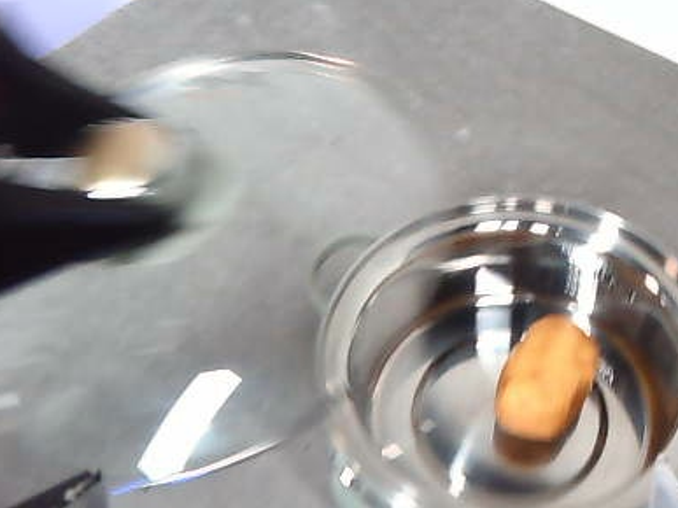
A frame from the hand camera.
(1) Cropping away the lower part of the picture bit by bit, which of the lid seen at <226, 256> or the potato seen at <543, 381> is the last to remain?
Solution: the lid
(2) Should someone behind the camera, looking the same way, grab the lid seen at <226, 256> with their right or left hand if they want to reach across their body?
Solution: right
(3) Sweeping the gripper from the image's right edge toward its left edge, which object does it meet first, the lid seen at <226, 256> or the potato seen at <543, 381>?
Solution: the potato
